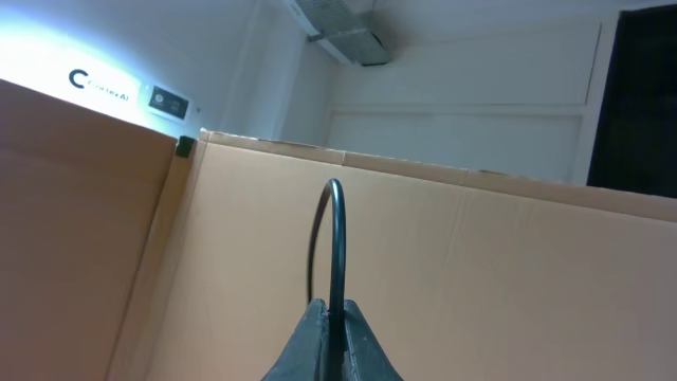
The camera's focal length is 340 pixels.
**i need the depth for pixel column 318, row 348
Tell me briefly.**
In this image, the depth of pixel column 318, row 348 is roughly 6.6 cm.

**i need the depth for pixel column 666, row 165
Tell me briefly.**
In this image, the depth of pixel column 666, row 165 is roughly 193.8 cm.

**i need the depth for pixel column 486, row 301
Tell me briefly.**
In this image, the depth of pixel column 486, row 301 is roughly 58.3 cm.

**i need the depth for pixel column 254, row 204
Tell me briefly.**
In this image, the depth of pixel column 254, row 204 is roughly 84.7 cm.

**i need the depth for pixel column 400, row 360
Tell me briefly.**
In this image, the depth of pixel column 400, row 360 is roughly 62.8 cm.

**i need the depth for pixel column 383, row 236
Tell me briefly.**
In this image, the depth of pixel column 383, row 236 is roughly 70.1 cm.

**What's the z-distance of pixel column 606, row 290 from the camera? Tell me briefly.**
Along the camera's viewing axis, pixel column 606, row 290 is 50.4 cm out.

